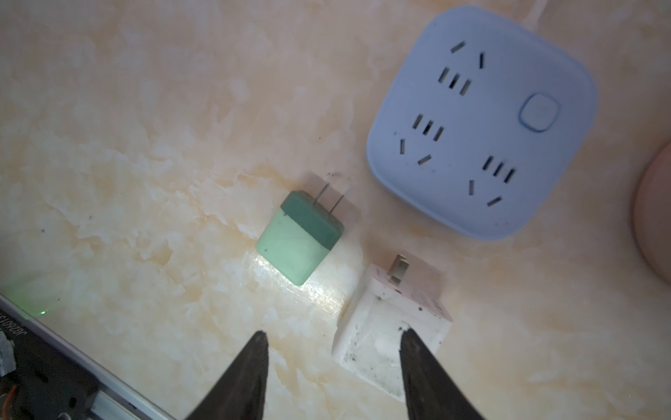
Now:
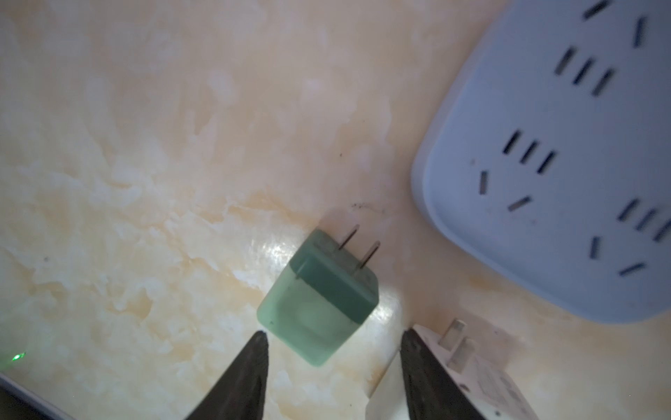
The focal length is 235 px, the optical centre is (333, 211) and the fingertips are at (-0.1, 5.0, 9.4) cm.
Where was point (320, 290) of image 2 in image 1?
[300, 223]
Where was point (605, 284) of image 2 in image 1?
[480, 212]
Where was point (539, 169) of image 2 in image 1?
[434, 138]
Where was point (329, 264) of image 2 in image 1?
[307, 205]
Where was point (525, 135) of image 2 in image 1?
[425, 117]
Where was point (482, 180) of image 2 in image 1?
[401, 145]
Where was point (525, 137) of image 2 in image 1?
[424, 118]
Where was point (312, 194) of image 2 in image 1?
[299, 166]
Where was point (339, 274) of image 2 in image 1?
[314, 212]
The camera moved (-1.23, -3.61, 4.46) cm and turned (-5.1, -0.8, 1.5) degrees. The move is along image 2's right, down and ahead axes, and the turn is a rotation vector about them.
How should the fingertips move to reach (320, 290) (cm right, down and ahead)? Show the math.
Match in image 1: (300, 223)
Lens distortion: small
Corrected for the turn = (300, 223) rotated by (5.1, 0.8, -1.5) degrees = (303, 203)
Disparity in y = 203 - 290 = -87 px
Pixels from centre = 203 - 211 = -8 px
Depth = (focal length * move down - pixels from centre * move ahead) / disparity = (235 * (-3.61) - (-8) * 4.46) / (-87) = (-848.35 - (-35.68)) / (-87) = -812.67 / (-87) = 9.3 cm
Right of the camera = (x - centre x) * depth / focal length = (320 - 333) * 9.3 / 235 = -0.5 cm
Down from the camera = (y - centre y) * depth / focal length = (290 - 211) * 9.3 / 235 = 3.1 cm
From the fingertips = (right, down, depth) - fingertips = (-0.5, 3.1, 9.3) - (-0.1, 5.0, 9.4) = (-0.4, -1.9, -0.1) cm
Is that point where the fingertips would close? no
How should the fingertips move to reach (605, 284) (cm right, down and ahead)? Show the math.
Match in image 1: (480, 212)
Lens distortion: small
Corrected for the turn = (480, 212) rotated by (5.1, 0.8, -1.5) degrees = (485, 187)
Disparity in x = 485 - 605 = -120 px
Pixels from centre = 485 - 333 = 152 px
Depth = (focal length * move right - pixels from centre * move ahead) / disparity = (235 * (-1.23) - 152 * 4.46) / (-120) = (-289.05 - 677.92) / (-120) = -966.97 / (-120) = 8.1 cm
Right of the camera = (x - centre x) * depth / focal length = (605 - 333) * 8.1 / 235 = 9.4 cm
Down from the camera = (y - centre y) * depth / focal length = (284 - 211) * 8.1 / 235 = 2.5 cm
From the fingertips = (right, down, depth) - fingertips = (9.4, 2.5, 8.1) - (-0.1, 5.0, 9.4) = (9.5, -2.5, -1.3) cm
Is that point where the fingertips would close? no
